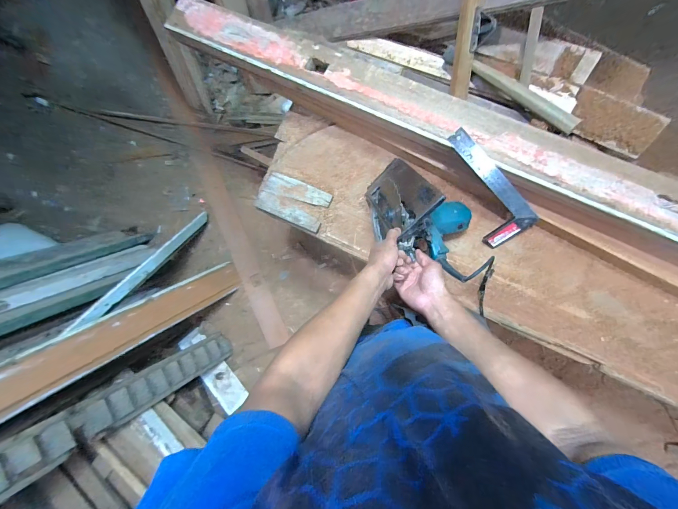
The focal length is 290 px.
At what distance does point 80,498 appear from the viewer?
102.2cm

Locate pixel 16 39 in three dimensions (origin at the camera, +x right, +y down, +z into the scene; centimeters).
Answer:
(-172.6, -115.0, 155.7)

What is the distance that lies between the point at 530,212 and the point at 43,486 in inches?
66.39

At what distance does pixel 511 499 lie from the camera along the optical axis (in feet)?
0.599

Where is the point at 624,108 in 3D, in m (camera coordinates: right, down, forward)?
(0.746, -0.382, 0.760)

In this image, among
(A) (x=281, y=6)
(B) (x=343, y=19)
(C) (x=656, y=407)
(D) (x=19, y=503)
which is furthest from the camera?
(A) (x=281, y=6)

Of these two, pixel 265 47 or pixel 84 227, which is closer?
pixel 265 47

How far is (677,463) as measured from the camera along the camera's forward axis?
113.2cm

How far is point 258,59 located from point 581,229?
0.891 m

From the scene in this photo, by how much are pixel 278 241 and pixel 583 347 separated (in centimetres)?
119.8

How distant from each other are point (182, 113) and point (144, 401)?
142.3cm

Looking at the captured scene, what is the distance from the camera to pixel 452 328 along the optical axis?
45.4 cm

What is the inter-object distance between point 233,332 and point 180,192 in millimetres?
770

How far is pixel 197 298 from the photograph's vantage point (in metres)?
1.295

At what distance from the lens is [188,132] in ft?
5.389

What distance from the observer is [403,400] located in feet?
0.988

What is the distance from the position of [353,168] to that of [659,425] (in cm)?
150.9

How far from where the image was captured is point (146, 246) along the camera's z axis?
145.1 centimetres

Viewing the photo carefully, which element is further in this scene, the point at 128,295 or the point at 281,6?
the point at 281,6

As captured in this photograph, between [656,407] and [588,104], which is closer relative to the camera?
[588,104]

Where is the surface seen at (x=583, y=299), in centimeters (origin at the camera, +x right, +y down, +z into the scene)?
(58.8, 10.9, 69.8)

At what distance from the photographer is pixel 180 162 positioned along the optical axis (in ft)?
4.971

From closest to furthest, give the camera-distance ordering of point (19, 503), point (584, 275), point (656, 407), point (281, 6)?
point (584, 275)
point (19, 503)
point (656, 407)
point (281, 6)
